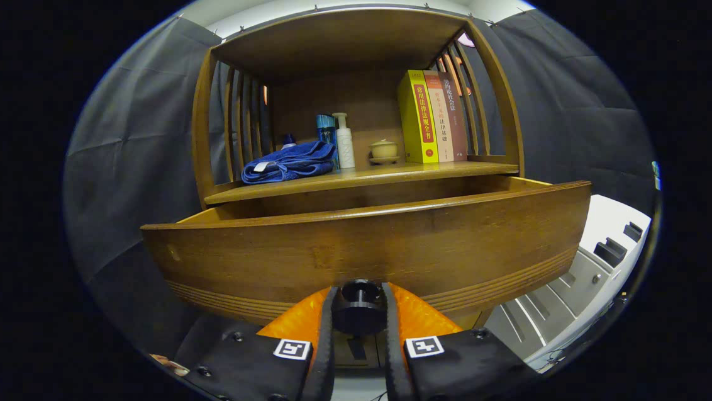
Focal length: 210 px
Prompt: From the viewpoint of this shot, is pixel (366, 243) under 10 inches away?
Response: yes

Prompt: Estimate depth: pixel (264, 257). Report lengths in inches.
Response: around 5.5 inches

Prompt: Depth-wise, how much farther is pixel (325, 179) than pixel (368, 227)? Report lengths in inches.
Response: around 6.6 inches

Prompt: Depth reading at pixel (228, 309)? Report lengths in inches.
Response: around 6.2 inches

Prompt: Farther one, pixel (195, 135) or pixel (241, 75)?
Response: pixel (241, 75)

